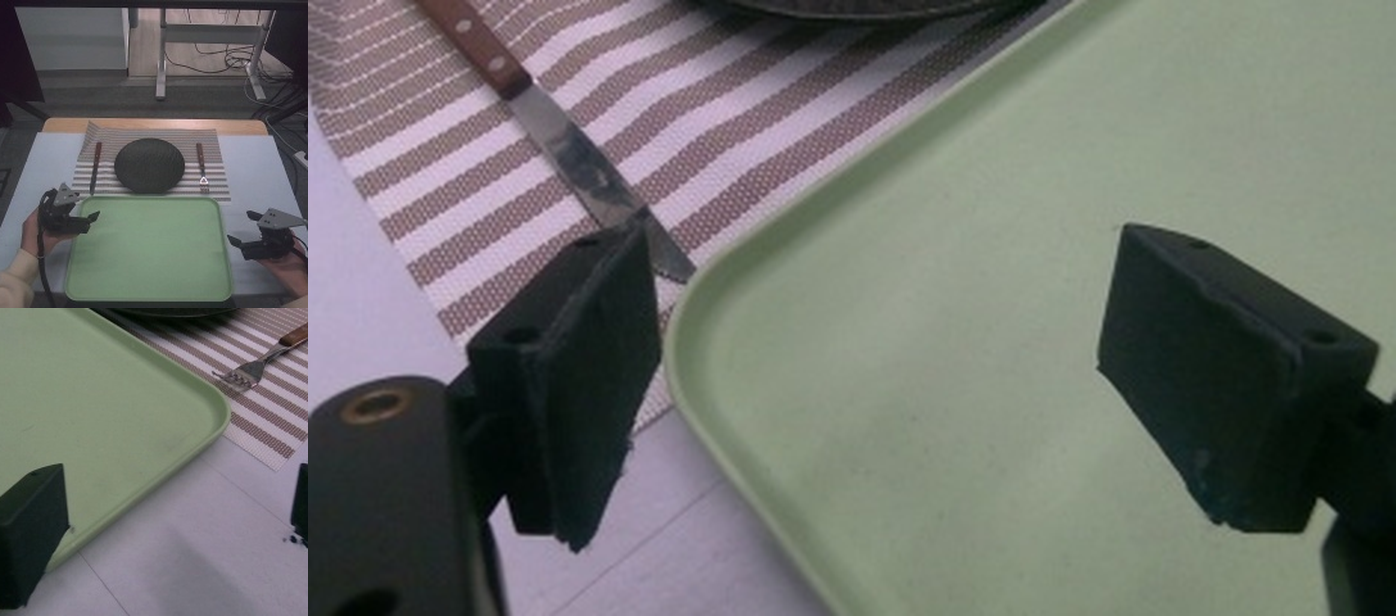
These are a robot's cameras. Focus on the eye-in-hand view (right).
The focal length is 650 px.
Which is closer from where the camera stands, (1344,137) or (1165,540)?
(1165,540)

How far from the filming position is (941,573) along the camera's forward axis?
14.3 cm

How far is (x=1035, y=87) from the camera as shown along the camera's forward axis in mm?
207

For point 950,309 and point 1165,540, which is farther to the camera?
point 950,309

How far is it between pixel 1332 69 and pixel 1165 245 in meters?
0.16

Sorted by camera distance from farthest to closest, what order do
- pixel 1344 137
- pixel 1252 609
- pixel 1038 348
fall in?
pixel 1344 137 > pixel 1038 348 > pixel 1252 609

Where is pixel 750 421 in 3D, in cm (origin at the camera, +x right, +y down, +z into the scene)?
(-2.6, 2.9, 16.2)

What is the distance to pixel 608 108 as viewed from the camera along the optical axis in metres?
0.22

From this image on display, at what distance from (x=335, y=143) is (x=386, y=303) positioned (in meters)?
0.07

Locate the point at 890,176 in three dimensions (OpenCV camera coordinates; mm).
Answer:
(11, -39, 194)

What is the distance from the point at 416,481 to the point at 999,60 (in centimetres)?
18.9

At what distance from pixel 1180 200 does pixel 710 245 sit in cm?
13.7

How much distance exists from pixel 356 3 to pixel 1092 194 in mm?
291

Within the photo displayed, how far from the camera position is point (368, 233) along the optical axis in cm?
20.2

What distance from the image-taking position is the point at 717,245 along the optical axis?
0.19 meters

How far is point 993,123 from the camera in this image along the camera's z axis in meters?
0.20

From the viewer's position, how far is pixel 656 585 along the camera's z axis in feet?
0.48

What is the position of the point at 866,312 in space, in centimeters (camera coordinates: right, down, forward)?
(0.4, 0.1, 17.5)

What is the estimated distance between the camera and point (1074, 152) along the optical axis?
0.20 metres

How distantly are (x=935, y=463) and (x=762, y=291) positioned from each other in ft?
0.22

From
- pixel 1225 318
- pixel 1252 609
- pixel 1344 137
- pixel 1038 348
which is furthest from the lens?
pixel 1344 137

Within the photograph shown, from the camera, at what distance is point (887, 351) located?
169mm

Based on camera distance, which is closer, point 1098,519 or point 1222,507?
point 1222,507
